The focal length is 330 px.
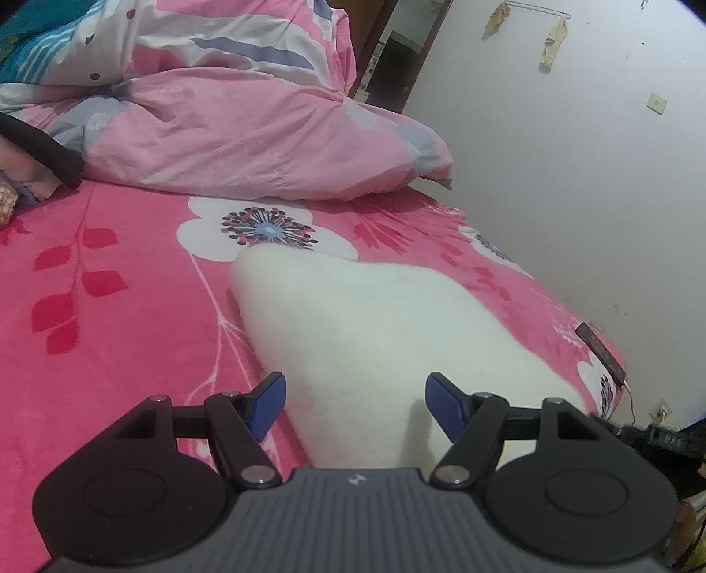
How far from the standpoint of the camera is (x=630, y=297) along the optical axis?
1.016 metres

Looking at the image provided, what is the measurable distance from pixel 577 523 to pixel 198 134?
0.585 meters

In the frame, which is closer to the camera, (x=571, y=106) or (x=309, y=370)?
(x=309, y=370)

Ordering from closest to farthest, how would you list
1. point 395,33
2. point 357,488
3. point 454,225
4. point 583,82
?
point 357,488 < point 454,225 < point 583,82 < point 395,33

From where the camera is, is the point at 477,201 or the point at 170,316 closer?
the point at 170,316

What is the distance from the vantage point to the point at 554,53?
1067 millimetres

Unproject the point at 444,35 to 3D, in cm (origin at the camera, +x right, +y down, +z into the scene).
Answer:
(58.7, -175.4, 157.3)

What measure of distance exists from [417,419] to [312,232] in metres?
0.367

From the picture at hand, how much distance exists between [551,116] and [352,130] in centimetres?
127.1

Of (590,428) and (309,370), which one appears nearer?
(590,428)

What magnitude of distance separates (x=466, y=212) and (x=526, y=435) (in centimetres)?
175.1

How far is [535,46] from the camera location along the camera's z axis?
114.0 centimetres

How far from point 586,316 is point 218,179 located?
4.815ft

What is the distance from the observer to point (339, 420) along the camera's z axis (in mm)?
175

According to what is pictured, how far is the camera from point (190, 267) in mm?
313

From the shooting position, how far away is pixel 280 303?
23.2 cm

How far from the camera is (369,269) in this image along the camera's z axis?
1.021ft

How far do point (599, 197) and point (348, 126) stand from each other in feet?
3.928

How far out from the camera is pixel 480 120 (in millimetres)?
1509

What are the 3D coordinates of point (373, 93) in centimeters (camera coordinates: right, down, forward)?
(18.5, -207.6, 281.5)

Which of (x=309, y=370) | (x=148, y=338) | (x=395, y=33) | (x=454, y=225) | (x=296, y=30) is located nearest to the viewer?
(x=309, y=370)

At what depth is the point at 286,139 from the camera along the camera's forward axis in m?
0.501

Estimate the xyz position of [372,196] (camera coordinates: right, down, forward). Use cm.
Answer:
(3.9, -23.7, 71.8)
